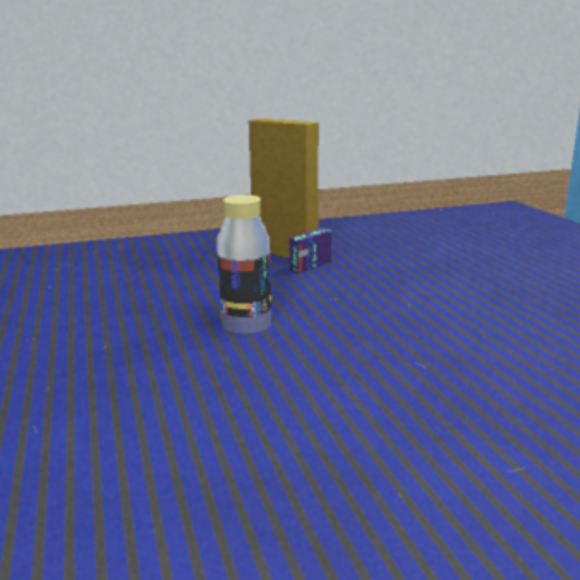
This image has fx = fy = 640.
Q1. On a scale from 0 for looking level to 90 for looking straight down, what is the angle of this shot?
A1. Roughly 21 degrees.

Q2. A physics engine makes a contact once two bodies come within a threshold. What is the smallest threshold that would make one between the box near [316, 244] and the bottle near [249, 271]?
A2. Roughly 12 cm.

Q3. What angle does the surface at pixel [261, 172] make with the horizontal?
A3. Roughly 90 degrees.

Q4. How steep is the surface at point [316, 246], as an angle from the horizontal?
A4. Roughly 89 degrees.

